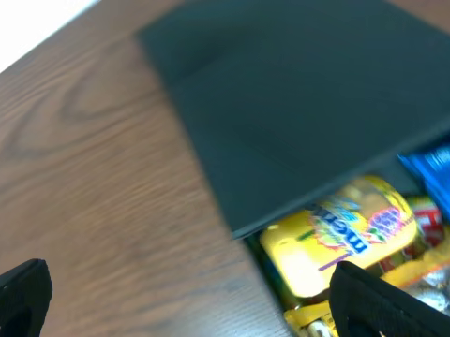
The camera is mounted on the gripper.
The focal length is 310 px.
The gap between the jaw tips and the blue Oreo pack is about 22.1 cm.
